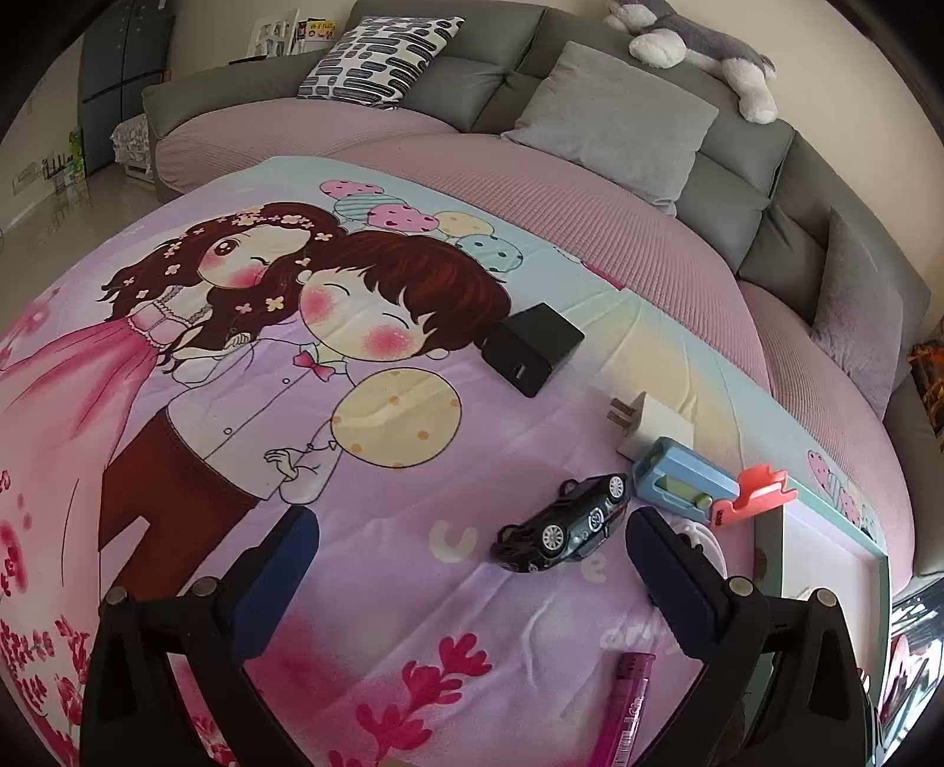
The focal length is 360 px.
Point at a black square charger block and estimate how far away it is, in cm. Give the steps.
Pixel: (531, 348)
Edges: (502, 320), (556, 367)
Size in pixels = sqrt((556 - 502)^2 + (367 - 320)^2) = 72 px
Physical size ≈ 4.0 cm
Distance from the camera = focal length * physical size / size in pixels = 360 * 4.0 / 72 = 20.0 cm
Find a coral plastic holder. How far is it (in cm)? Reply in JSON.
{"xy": [759, 499], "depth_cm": 16.5}
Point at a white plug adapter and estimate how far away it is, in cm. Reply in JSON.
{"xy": [649, 428], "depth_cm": 18.7}
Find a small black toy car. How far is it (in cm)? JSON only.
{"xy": [564, 525], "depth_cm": 13.5}
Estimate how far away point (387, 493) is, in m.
0.16
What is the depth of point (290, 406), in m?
0.17
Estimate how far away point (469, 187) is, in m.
0.40
